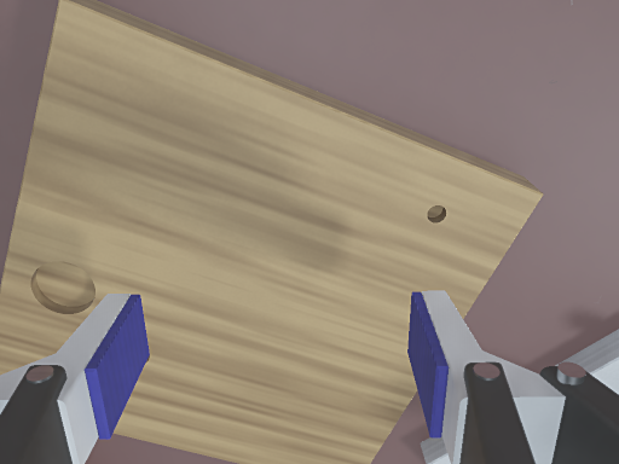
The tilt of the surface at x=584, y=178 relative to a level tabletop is 0°.
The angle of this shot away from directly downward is 27°.
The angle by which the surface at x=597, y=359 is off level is 90°.
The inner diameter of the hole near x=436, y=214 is 0.2 inches.
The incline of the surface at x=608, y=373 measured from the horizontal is 0°.
